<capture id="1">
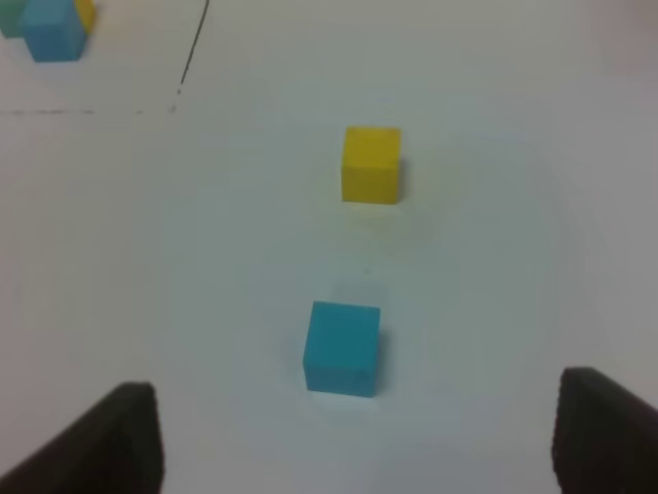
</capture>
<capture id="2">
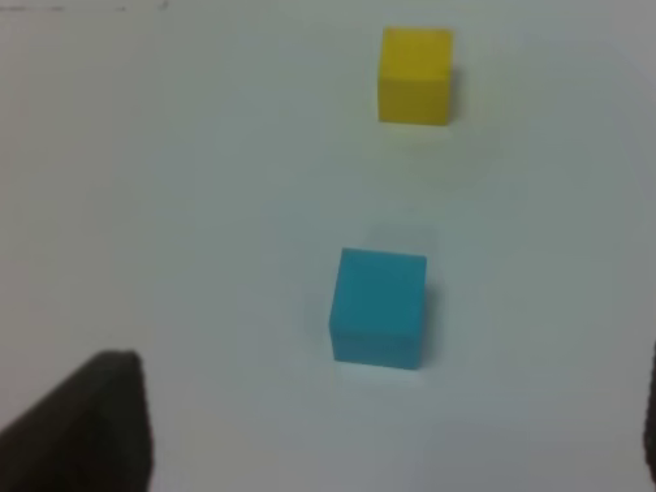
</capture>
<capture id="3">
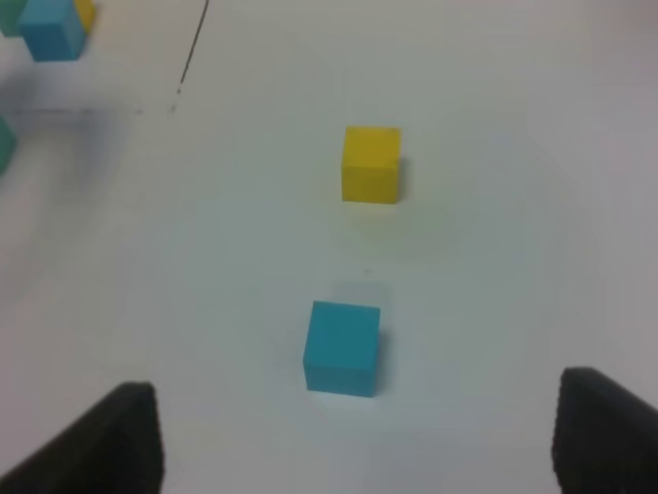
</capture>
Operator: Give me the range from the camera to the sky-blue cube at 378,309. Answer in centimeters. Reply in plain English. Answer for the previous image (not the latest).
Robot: The z-distance from the camera to the sky-blue cube at 378,309 is 34.1 cm.
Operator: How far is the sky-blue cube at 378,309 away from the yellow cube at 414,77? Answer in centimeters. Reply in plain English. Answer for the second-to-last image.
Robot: The vector from the sky-blue cube at 378,309 to the yellow cube at 414,77 has a length of 14.5 cm.
